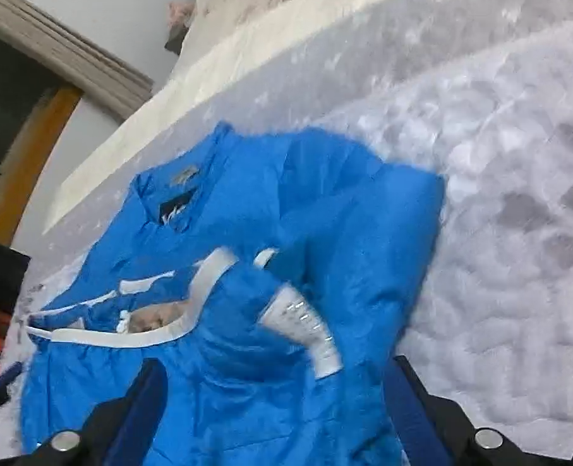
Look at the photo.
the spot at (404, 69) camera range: 292 mm.
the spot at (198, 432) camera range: 194 mm.
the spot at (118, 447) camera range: 72 mm.
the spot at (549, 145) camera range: 187 mm.
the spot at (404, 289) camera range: 182 mm.
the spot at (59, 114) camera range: 1933 mm.
